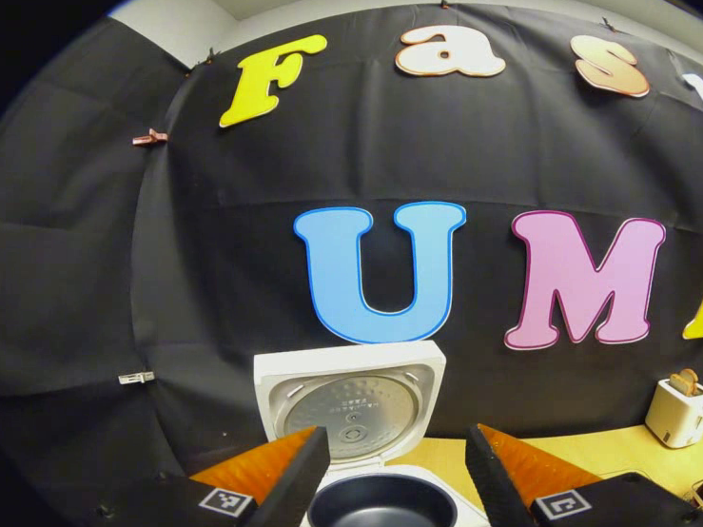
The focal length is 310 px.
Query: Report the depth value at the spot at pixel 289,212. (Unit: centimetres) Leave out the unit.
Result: 64.3
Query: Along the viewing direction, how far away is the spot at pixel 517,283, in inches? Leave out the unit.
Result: 20.0
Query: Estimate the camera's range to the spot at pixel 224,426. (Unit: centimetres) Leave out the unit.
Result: 71.3
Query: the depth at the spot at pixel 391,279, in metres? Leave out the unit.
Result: 0.585
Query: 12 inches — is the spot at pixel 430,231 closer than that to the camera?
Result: No.
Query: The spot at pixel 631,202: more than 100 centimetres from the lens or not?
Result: No.
